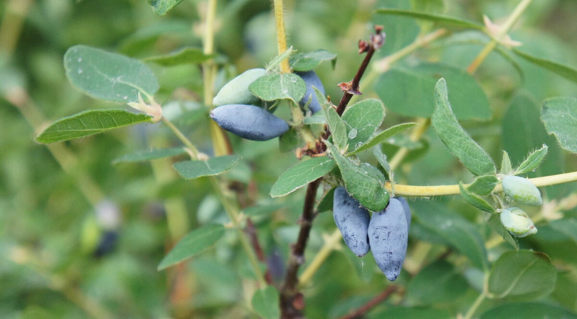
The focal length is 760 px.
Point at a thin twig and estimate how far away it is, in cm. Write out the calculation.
Position in the image: (356, 80)
Endpoints: (338, 113), (380, 26)
Apparent span = √((380 − 338)² + (113 − 26)²) = 97 px
Physical span ≈ 2.3 cm
Depth = focal length × physical span ÷ apparent span = 760 × 2.3 ÷ 97 = 18.0 cm
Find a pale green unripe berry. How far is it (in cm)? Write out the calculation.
Position in the image: (239, 89)
Endpoints: (214, 106), (265, 70)
Apparent span = √((265 − 214)² + (106 − 70)²) = 62 px
Physical span ≈ 1.5 cm
Depth = focal length × physical span ÷ apparent span = 760 × 1.5 ÷ 62 = 18.4 cm
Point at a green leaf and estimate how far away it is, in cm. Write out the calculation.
Position in the image: (89, 125)
Endpoints: (35, 138), (151, 116)
Apparent span = √((151 − 35)² + (138 − 116)²) = 118 px
Physical span ≈ 2.9 cm
Depth = focal length × physical span ÷ apparent span = 760 × 2.9 ÷ 118 = 18.7 cm
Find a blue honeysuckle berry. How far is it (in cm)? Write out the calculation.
Position in the image: (389, 238)
Endpoints: (389, 280), (391, 198)
Apparent span = √((391 − 389)² + (280 − 198)²) = 82 px
Physical span ≈ 1.9 cm
Depth = focal length × physical span ÷ apparent span = 760 × 1.9 ÷ 82 = 17.6 cm
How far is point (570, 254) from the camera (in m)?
0.256
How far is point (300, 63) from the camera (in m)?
0.191
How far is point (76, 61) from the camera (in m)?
0.212
